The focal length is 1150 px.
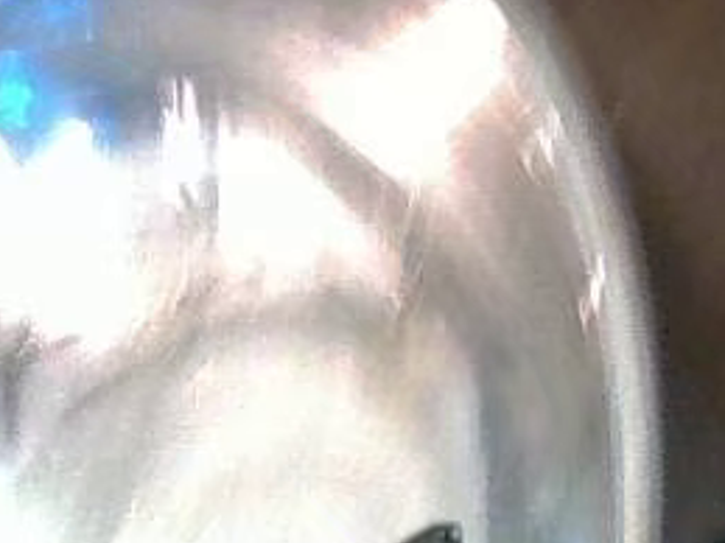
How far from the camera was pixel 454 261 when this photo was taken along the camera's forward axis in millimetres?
131

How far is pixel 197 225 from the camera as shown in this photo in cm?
16.3

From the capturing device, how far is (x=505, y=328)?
12.2 cm

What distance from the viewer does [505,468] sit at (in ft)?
0.39

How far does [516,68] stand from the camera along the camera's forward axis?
0.423ft

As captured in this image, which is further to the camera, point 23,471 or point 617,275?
point 23,471

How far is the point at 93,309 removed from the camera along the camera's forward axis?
17.3cm

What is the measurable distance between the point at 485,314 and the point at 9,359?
8.6cm

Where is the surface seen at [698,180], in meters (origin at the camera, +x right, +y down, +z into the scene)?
(0.037, -0.010, 0.125)

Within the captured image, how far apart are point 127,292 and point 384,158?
1.90 inches

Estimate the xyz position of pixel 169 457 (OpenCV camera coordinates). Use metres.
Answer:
(-0.026, 0.026, 0.159)

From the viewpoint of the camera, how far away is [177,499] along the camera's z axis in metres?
0.16

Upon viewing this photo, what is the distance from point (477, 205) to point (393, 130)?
0.059 ft

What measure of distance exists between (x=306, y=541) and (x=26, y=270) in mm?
67

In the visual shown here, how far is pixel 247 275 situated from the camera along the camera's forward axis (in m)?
0.16

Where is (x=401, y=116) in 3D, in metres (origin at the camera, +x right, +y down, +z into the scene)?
(0.005, -0.018, 0.140)

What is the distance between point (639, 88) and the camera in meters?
0.13

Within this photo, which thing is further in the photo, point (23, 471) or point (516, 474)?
point (23, 471)

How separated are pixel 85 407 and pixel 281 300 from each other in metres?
0.04

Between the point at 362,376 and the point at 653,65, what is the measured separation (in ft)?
0.17
